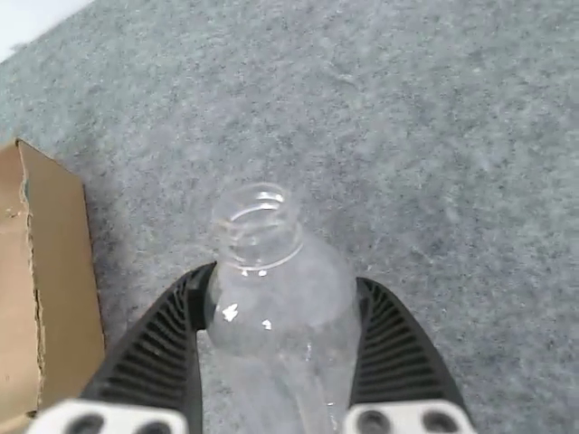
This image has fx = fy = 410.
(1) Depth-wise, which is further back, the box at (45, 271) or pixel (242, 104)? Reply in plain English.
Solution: Ranking the box at (45, 271) and pixel (242, 104) by depth, the farther comes out as pixel (242, 104).
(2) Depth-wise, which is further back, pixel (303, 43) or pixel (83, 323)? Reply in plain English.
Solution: Ranking pixel (303, 43) and pixel (83, 323) by depth, the farther comes out as pixel (303, 43).
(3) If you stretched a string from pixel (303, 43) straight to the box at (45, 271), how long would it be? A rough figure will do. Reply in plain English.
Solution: Pixel (303, 43) and the box at (45, 271) are 21 centimetres apart.
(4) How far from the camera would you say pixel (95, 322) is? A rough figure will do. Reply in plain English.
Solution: The camera sees pixel (95, 322) at a depth of 23 centimetres.
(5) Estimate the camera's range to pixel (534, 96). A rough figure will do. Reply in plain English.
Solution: The distance from the camera to pixel (534, 96) comes out to 23 centimetres.
